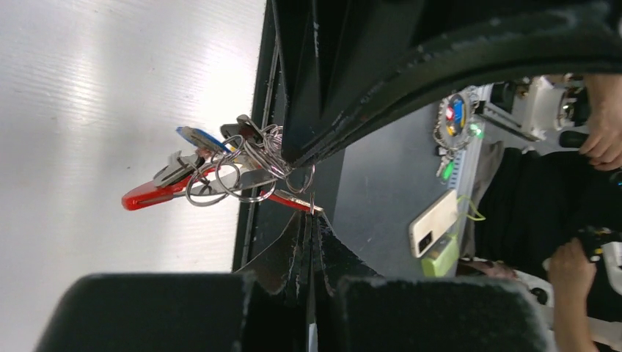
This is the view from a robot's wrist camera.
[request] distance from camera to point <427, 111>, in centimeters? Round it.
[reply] 59 cm
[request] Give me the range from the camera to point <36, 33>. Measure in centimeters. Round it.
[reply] 24 cm
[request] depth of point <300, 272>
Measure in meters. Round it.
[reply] 0.08 m
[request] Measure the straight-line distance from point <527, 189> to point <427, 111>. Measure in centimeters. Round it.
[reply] 54 cm
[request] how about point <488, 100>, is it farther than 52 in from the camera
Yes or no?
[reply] no
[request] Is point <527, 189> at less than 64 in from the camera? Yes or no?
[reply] yes
